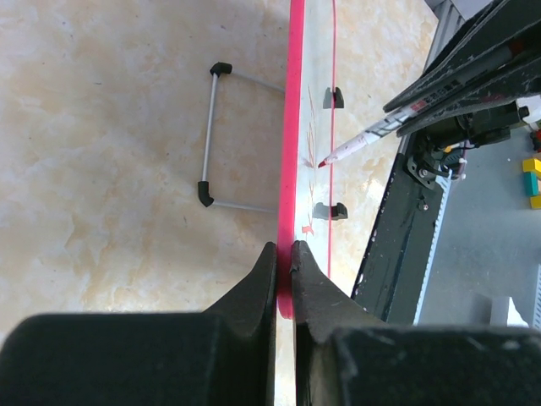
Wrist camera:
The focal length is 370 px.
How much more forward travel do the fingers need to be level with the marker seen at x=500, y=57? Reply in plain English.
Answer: 3.5 in more.
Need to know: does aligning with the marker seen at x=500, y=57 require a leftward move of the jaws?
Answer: No
